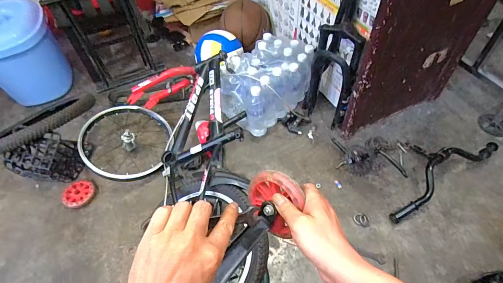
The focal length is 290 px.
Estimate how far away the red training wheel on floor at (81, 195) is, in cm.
101.1
